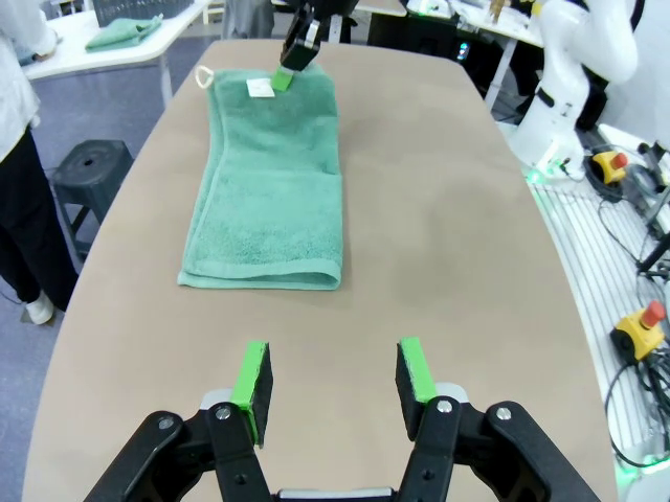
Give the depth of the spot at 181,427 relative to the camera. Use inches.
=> 3.6 in
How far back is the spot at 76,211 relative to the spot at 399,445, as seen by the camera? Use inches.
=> 44.8 in
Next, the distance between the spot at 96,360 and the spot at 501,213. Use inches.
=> 20.8 in
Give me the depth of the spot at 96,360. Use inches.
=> 12.2 in
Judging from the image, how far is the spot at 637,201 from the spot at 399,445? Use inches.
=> 38.3 in
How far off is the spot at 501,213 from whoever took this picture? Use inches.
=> 19.5 in
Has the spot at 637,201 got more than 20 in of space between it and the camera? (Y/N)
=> Y
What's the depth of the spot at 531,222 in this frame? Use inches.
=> 19.5 in
